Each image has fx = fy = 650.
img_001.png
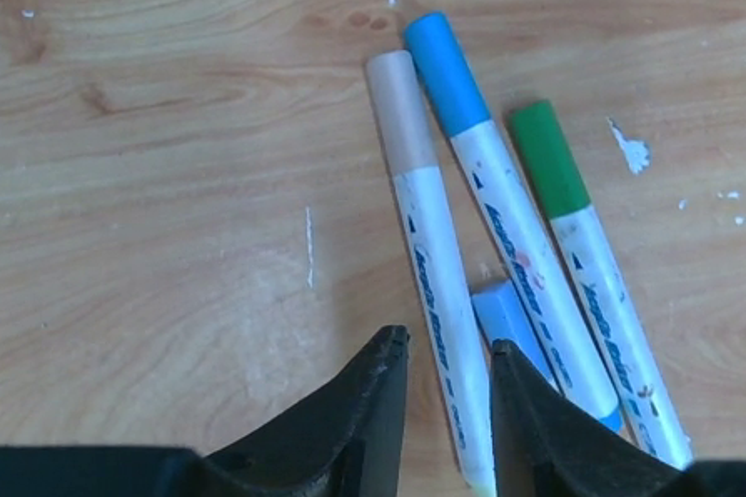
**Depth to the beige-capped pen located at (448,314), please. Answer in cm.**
17.3

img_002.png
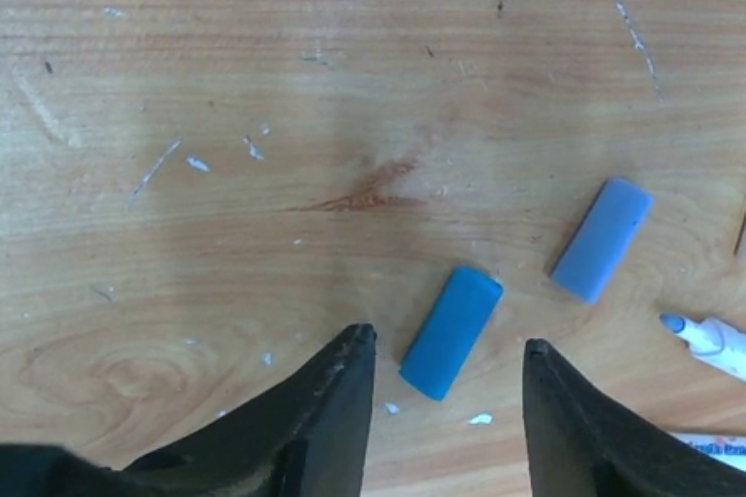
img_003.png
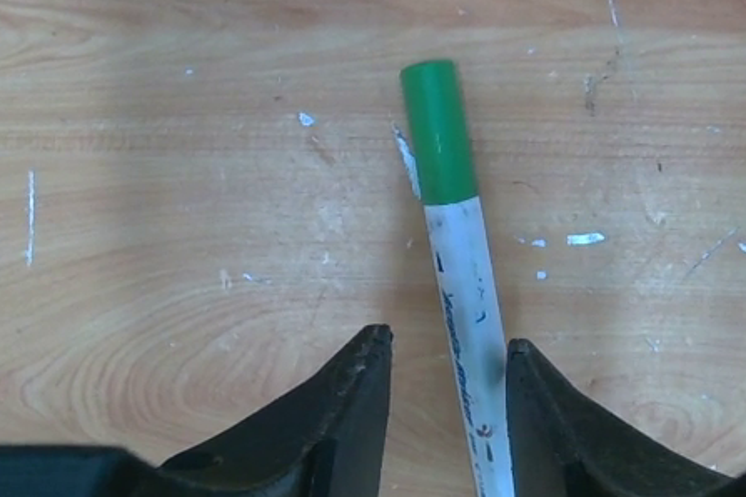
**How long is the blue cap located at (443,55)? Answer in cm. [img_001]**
3.1

